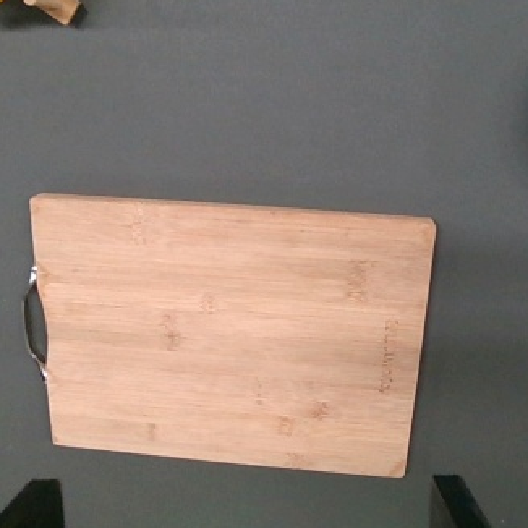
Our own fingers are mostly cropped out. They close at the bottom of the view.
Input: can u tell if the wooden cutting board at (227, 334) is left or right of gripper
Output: Left
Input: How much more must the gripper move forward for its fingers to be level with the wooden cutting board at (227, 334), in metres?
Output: 0.371 m
